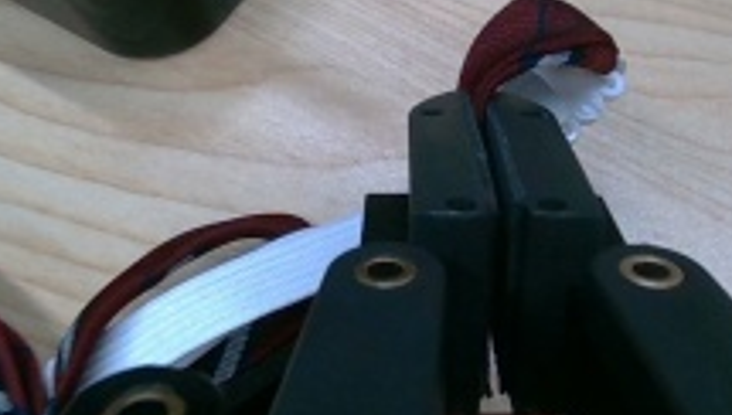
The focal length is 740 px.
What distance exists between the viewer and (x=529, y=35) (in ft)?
0.40

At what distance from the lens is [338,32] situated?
161 mm

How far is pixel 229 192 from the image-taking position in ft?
0.49

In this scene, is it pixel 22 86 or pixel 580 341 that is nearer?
pixel 580 341

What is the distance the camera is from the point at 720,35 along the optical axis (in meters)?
0.15

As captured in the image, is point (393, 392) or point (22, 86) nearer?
point (393, 392)

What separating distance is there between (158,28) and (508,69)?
0.07 m

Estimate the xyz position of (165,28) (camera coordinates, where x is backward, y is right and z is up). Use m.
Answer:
(-0.153, -0.041, 0.037)

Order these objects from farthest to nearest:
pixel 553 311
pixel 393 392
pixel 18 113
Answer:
pixel 18 113
pixel 553 311
pixel 393 392

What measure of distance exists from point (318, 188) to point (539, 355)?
0.07 meters

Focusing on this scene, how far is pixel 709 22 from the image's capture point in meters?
0.15

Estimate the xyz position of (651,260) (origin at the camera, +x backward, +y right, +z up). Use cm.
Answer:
(-7.3, 2.9, -0.5)

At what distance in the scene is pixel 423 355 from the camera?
0.208ft

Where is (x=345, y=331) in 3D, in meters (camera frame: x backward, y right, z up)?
(-0.067, -0.002, -0.011)

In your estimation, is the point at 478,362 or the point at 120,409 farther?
the point at 478,362

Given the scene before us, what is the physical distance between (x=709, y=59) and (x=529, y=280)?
0.10m

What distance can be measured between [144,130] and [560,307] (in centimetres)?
10.3

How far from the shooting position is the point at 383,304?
70 millimetres

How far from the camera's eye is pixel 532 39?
122 mm

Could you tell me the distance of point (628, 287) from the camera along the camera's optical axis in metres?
0.07

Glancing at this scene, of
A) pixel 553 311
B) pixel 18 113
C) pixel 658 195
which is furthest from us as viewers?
pixel 18 113
